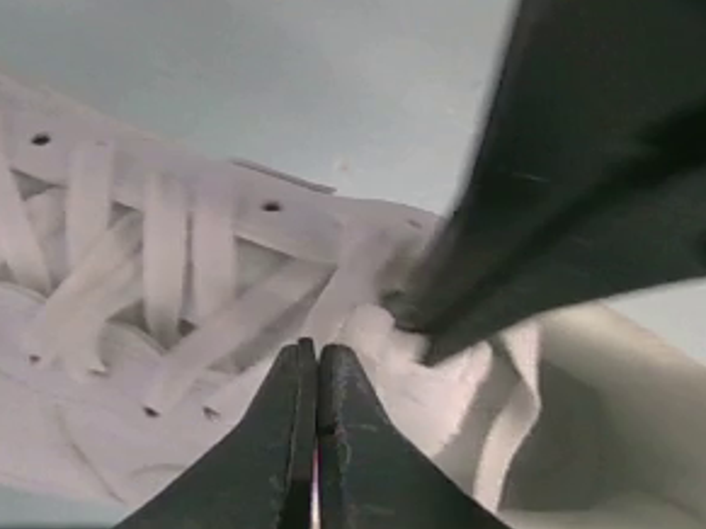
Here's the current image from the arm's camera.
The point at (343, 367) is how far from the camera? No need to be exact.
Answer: Around 0.14 m
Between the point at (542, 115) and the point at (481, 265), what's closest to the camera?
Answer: The point at (542, 115)
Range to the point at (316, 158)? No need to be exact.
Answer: Around 0.30 m
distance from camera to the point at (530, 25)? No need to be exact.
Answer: Around 0.10 m
